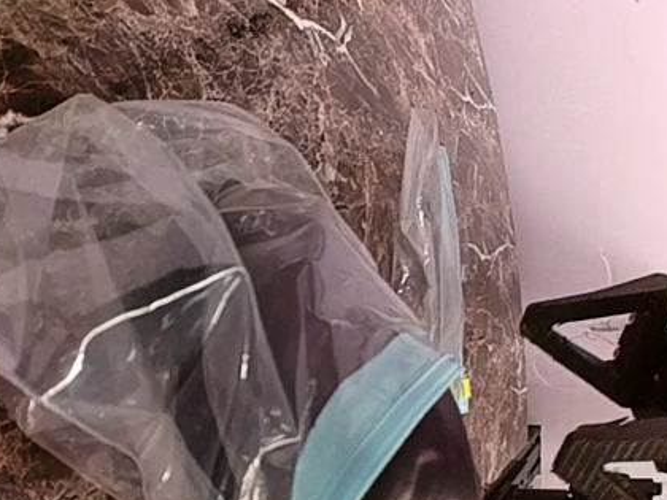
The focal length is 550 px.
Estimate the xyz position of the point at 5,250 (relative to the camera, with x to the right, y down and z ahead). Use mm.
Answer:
(-85, -1, 124)

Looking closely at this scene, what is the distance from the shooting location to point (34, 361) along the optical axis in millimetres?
121

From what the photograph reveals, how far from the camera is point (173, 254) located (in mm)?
147

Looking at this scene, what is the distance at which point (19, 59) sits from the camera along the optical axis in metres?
0.14

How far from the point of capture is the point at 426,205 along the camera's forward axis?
380 millimetres

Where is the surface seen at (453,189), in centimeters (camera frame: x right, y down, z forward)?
(10.0, -5.1, 44.7)

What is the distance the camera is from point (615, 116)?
2.118 feet

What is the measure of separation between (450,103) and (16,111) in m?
0.41

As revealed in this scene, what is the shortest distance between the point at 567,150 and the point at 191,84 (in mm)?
607

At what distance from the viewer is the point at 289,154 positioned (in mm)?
241

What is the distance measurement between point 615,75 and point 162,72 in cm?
66.1

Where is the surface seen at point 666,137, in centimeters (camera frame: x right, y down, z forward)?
(43.1, -15.1, 60.9)

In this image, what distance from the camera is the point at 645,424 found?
0.14 metres

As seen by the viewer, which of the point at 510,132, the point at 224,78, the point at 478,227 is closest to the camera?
the point at 224,78

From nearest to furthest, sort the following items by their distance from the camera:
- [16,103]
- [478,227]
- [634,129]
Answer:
[16,103] < [478,227] < [634,129]

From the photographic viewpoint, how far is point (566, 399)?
66.4cm

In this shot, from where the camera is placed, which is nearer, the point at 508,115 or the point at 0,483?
the point at 0,483

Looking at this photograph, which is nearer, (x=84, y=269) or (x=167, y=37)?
(x=84, y=269)

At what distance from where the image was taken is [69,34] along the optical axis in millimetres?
151

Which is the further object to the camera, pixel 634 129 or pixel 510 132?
pixel 510 132

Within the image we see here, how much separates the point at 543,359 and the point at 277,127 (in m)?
0.57

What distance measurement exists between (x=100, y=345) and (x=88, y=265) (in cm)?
2.2

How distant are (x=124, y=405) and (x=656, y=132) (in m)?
0.71
